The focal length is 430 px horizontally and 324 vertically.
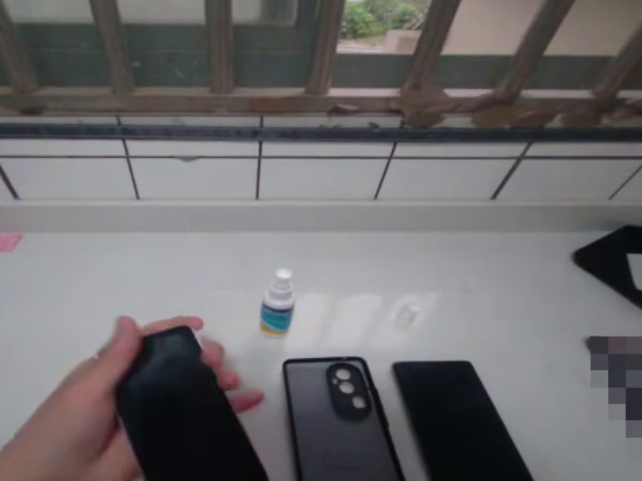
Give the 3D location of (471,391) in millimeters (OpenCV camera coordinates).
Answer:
(126, 174, 401)

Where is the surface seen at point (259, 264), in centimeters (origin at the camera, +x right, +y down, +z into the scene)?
(-7.7, 3.9, 52.9)

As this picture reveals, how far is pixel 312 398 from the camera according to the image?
1.222 feet

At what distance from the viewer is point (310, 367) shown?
0.396 metres

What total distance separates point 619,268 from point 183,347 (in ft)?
1.778

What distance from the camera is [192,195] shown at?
519 millimetres

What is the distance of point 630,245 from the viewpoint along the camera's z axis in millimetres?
617

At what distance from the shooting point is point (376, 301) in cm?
49.4

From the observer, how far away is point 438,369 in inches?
16.34

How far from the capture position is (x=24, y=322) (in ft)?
1.625

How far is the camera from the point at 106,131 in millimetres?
428

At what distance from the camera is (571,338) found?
19.16 inches

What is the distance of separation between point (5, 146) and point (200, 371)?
0.393m

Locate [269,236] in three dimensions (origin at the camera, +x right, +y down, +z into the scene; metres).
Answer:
(-0.066, -0.007, 0.538)

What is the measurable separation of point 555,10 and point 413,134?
17.1cm
